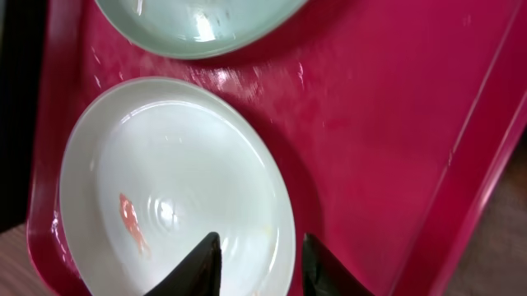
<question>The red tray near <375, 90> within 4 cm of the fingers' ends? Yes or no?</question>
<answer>No.</answer>
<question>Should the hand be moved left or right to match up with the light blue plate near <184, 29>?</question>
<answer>Left.</answer>
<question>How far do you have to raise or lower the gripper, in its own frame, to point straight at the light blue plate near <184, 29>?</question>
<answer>6.9 cm up.</answer>
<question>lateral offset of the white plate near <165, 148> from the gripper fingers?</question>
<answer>6.7 cm left.</answer>
